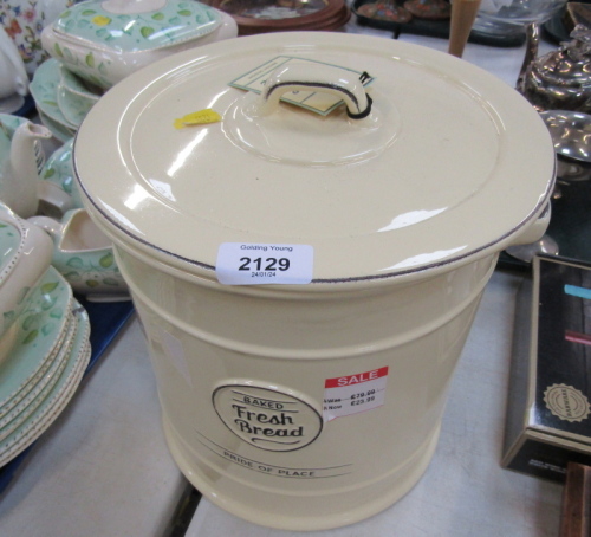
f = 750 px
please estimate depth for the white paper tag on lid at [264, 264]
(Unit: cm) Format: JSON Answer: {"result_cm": 42.8}
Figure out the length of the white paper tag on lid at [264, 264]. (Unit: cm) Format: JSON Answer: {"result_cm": 5.5}
